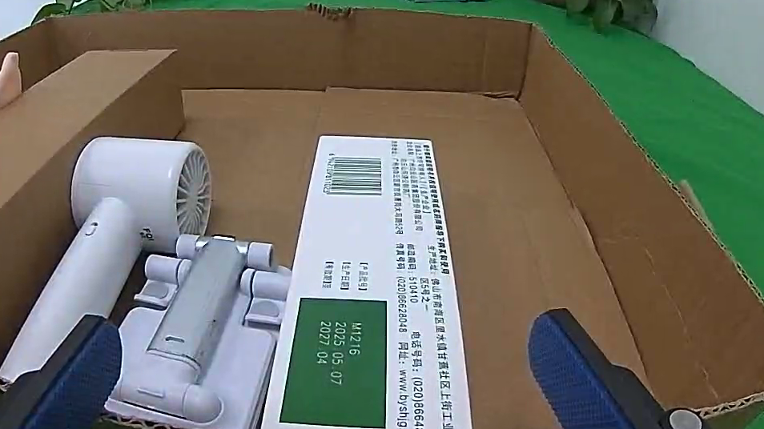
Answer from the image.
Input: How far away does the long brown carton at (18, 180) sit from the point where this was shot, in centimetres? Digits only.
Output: 17.7
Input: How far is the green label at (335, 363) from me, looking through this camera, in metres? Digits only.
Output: 0.138
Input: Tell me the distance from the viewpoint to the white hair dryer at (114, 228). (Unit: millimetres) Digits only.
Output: 196
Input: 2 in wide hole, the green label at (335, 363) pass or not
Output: yep
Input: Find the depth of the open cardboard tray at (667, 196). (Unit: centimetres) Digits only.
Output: 17.8
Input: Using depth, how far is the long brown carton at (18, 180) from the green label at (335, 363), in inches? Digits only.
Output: 5.8
